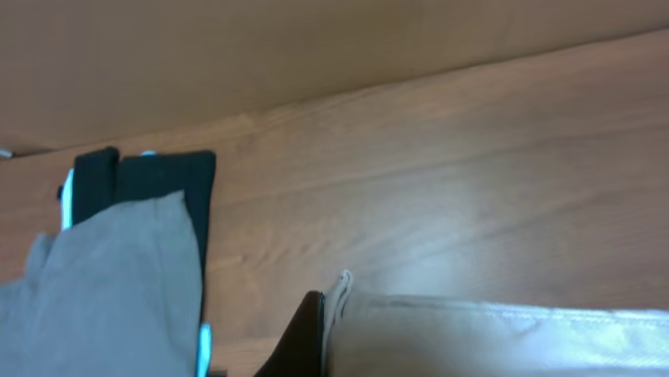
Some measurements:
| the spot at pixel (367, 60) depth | 52.9 centimetres |
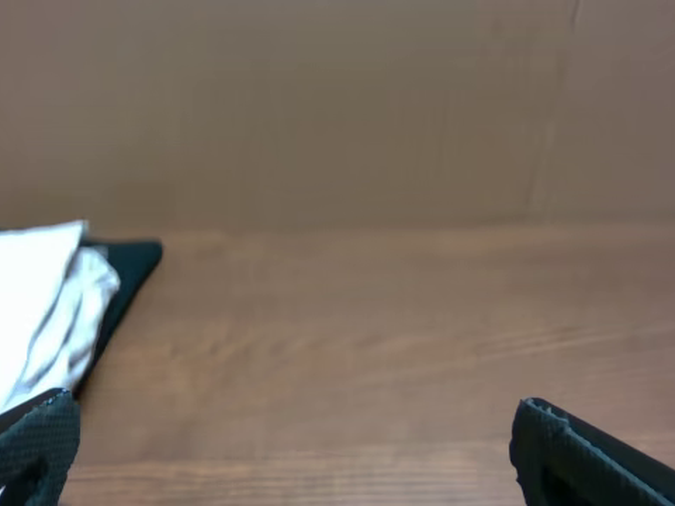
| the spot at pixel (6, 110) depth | 49.8 centimetres |
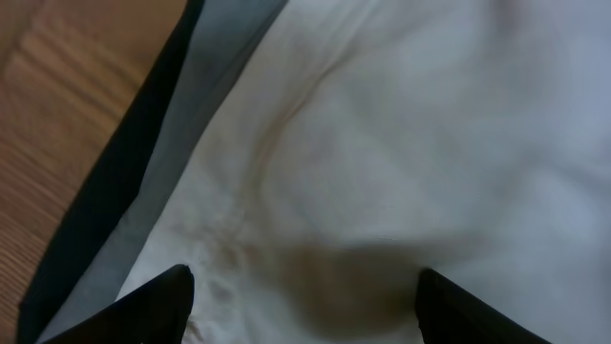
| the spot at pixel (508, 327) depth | 6.1 centimetres |
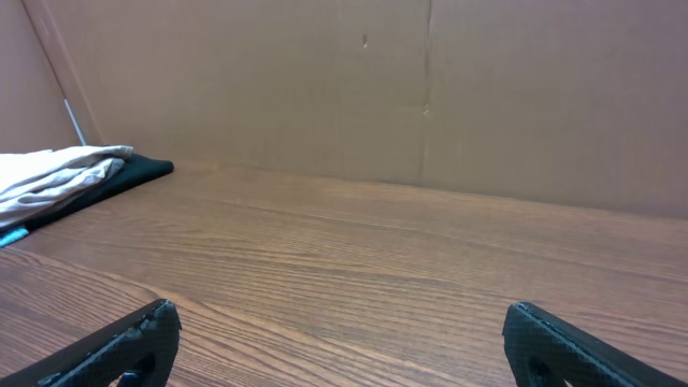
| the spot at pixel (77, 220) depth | 54.6 centimetres |
